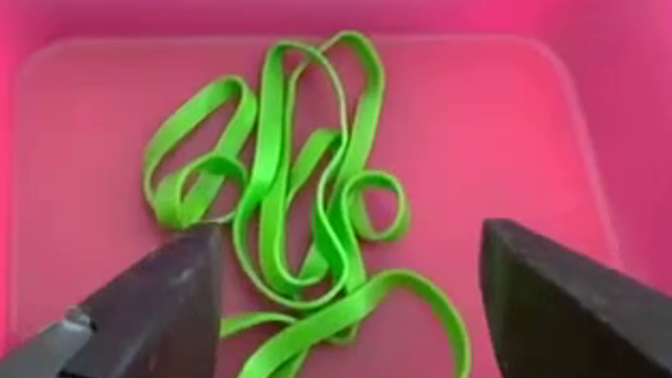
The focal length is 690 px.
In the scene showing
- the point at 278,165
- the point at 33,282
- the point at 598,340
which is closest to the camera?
the point at 598,340

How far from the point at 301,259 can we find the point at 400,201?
30 millimetres

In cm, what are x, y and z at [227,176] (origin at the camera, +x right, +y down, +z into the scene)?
(-2.8, -0.3, 17.8)

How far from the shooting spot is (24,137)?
169 millimetres

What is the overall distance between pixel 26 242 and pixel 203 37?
7.3 cm

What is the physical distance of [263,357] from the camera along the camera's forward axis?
16.3cm

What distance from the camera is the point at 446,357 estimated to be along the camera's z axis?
0.185 meters

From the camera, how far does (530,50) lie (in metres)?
0.223

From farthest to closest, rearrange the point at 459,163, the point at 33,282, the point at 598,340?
the point at 459,163
the point at 33,282
the point at 598,340

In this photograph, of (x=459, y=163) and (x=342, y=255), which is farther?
(x=459, y=163)

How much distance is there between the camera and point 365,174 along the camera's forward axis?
0.604 ft

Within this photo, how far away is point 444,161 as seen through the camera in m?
0.203

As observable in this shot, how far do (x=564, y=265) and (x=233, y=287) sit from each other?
10.0 centimetres

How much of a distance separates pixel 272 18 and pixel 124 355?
139 millimetres

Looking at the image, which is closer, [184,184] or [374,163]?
[184,184]

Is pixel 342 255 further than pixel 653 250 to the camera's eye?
No

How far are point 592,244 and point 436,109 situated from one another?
2.31 inches

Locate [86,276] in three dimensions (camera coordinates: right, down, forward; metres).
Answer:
(-0.060, 0.021, 0.164)

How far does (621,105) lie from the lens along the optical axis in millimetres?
206

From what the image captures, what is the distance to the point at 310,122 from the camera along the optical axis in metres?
0.191

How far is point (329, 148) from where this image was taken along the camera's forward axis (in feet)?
0.615

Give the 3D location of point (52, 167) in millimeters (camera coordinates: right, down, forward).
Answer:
(-71, -5, 169)
